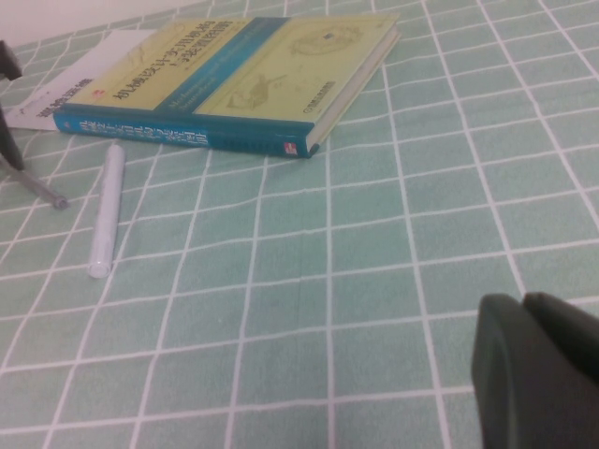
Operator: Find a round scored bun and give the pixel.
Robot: No round scored bun in view
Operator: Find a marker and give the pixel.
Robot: (106,210)
